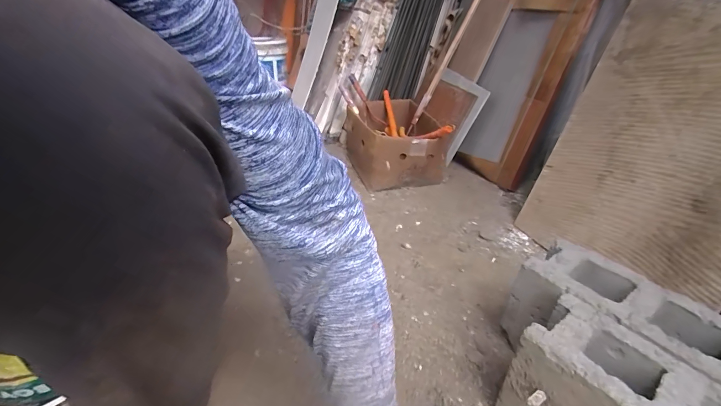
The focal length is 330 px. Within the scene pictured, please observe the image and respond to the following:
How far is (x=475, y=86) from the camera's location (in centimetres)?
109.4

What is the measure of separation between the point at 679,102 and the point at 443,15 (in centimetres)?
95.6

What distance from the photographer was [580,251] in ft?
1.81

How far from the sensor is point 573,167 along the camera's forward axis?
0.78 meters

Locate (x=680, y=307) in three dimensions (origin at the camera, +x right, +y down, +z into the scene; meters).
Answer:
(0.442, 0.145, 0.458)

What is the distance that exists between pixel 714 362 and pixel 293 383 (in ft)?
1.86

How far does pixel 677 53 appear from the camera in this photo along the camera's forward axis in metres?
0.61

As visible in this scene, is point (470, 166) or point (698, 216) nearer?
point (698, 216)

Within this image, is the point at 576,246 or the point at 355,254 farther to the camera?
the point at 576,246

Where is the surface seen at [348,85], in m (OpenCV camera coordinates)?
(-0.046, -0.433, 1.220)

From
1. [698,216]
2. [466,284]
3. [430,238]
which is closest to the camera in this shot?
[698,216]

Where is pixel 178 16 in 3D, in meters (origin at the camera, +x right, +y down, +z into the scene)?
(-0.080, -0.082, 0.146)

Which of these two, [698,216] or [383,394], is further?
[698,216]

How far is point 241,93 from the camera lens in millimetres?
192

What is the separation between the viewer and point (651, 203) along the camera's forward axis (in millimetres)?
626

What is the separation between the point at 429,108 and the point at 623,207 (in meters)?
0.72

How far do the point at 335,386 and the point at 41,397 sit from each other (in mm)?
508

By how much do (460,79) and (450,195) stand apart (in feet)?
1.34

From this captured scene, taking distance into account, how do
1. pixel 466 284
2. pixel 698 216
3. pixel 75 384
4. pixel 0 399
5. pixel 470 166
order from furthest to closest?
pixel 470 166 → pixel 466 284 → pixel 698 216 → pixel 0 399 → pixel 75 384

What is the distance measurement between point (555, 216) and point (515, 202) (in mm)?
216

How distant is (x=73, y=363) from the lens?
130mm

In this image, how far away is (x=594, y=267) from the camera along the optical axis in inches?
20.64

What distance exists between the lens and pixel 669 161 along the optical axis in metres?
0.60
